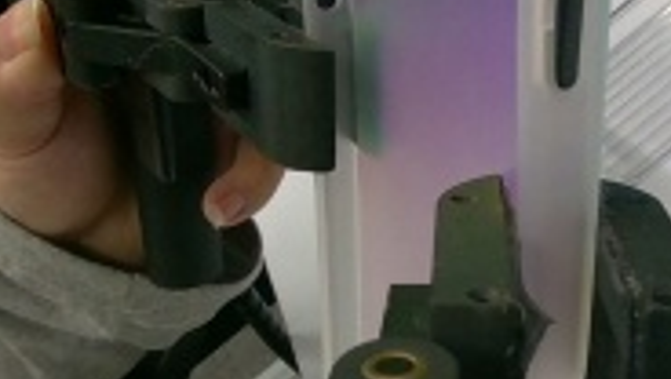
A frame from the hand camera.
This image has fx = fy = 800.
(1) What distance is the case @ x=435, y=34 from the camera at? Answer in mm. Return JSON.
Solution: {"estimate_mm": 130}
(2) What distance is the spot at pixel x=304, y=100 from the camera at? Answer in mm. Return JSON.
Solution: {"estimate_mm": 165}
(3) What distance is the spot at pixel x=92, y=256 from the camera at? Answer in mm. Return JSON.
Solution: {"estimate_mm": 281}
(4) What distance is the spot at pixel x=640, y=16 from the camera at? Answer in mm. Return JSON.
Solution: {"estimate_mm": 401}
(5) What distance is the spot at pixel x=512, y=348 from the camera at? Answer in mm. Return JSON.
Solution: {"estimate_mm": 74}
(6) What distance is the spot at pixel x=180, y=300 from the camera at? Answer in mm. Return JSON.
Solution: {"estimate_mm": 279}
